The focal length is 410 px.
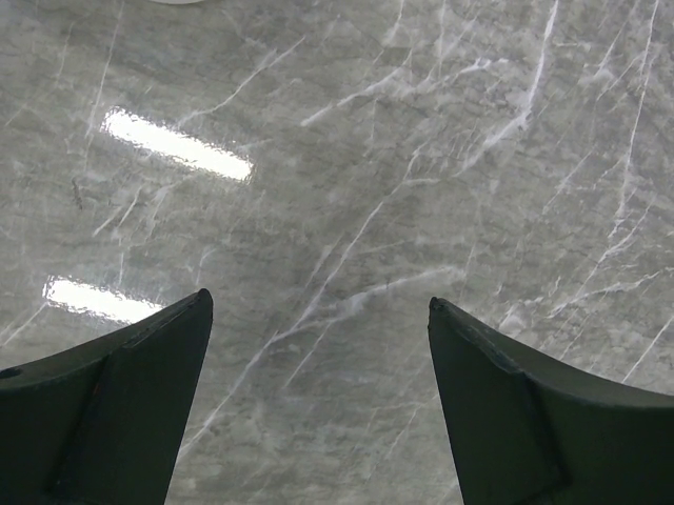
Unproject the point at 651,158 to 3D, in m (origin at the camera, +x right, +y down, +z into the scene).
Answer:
(0.279, -0.086, 0.360)

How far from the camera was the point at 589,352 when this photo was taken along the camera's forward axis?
1.204 ft

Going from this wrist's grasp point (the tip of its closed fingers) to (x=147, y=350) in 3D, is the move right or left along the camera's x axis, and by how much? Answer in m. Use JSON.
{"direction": "left", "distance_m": 0.040}

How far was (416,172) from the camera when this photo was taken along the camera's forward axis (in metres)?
0.30

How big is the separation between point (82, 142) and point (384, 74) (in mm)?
201

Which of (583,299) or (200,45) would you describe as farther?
(583,299)

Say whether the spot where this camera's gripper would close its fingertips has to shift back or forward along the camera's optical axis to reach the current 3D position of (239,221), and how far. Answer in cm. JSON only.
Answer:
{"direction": "forward", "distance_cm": 12.6}

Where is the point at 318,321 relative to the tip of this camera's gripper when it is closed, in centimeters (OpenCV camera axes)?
(-0.6, 3.0, 14.8)

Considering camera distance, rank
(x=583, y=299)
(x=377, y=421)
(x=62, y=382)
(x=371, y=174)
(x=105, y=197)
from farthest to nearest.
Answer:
(x=583, y=299) > (x=377, y=421) > (x=371, y=174) > (x=105, y=197) > (x=62, y=382)

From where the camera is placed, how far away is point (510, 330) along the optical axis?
34.2cm

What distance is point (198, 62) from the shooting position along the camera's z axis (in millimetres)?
257

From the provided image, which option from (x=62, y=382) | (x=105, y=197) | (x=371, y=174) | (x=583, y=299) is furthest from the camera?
(x=583, y=299)

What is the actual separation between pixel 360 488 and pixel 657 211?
355 millimetres

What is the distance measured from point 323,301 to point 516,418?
0.22m

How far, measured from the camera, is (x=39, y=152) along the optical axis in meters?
0.24

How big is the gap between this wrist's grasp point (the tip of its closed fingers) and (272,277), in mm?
141

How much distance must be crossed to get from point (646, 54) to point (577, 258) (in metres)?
0.18

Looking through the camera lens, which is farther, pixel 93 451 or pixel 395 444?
pixel 395 444

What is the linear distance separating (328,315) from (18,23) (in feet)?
0.84

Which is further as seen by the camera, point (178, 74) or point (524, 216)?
point (524, 216)

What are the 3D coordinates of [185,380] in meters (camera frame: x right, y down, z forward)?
(-0.045, 0.038, 0.125)

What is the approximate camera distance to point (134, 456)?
94mm

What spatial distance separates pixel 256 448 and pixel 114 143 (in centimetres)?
22.7

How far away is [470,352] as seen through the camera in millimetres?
104

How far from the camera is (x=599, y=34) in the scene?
0.33m

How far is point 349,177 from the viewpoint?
0.956ft

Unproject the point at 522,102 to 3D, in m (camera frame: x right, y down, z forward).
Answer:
(0.147, -0.120, 0.320)
